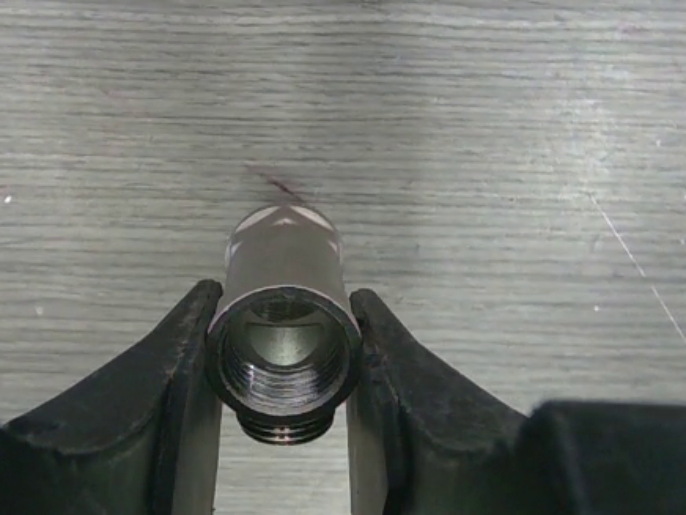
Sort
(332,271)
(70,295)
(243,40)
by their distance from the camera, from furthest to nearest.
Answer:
1. (70,295)
2. (243,40)
3. (332,271)

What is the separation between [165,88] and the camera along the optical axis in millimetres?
152

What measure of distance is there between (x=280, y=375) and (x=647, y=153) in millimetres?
103

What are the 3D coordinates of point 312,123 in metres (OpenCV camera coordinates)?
(-0.007, -0.031, 0.157)

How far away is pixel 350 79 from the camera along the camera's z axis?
153 millimetres

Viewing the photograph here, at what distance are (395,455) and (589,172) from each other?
0.336 ft

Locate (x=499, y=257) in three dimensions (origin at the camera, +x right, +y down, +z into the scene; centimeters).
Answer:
(3.8, 0.0, 17.2)

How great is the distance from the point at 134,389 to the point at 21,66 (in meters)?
0.10

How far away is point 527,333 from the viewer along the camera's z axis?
18.0cm

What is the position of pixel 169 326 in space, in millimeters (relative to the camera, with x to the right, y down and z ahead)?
(-30, 12, 116)

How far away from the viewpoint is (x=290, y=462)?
192mm

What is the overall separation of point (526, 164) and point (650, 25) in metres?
0.04

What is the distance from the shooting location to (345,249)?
0.17 metres

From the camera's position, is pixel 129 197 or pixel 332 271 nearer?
pixel 332 271

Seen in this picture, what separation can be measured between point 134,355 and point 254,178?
0.07 m

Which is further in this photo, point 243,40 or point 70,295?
point 70,295

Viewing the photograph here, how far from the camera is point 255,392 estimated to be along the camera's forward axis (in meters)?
0.12

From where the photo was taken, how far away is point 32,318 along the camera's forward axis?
0.563ft

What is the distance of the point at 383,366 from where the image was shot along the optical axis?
102 mm

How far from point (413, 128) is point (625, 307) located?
0.07m

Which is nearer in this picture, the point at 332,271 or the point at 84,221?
the point at 332,271

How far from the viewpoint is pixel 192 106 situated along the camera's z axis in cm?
15.3

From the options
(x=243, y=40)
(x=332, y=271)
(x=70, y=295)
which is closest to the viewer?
(x=332, y=271)
